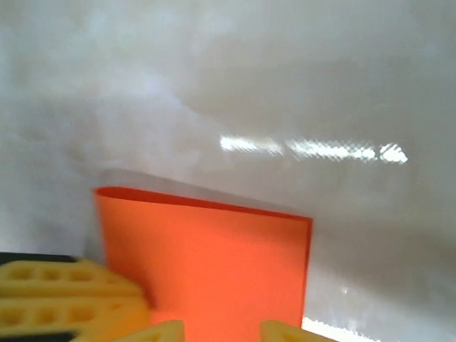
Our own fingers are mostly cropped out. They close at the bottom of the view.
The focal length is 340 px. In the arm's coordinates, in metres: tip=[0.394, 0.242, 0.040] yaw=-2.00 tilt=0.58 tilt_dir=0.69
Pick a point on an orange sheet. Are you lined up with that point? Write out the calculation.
Orange sheet: at (217, 267)
Spot straight below the gripper: (269, 290)
Gap right in the image: about -0.020 m
Gap up in the image: about 0.006 m
Image right, in the arm's axes = (cos(yaw), sin(yaw)) = (cos(-2.00), sin(-2.00)) = (-0.416, -0.909)
Image up, in the arm's axes = (-sin(yaw), cos(yaw)) = (0.909, -0.416)
Move = gap right * image right + gap up * image up = -0.020 * (-0.416, -0.909) + 0.006 * (0.909, -0.416) = (0.014, 0.016) m
Goal = tip + move = (0.394, 0.242) + (0.014, 0.016) = (0.408, 0.258) m
Length of the move = sqrt(0.014^2 + 0.016^2) = 0.021 m
Lined up (within 0.02 m)? 0.021 >= 0.02, so no
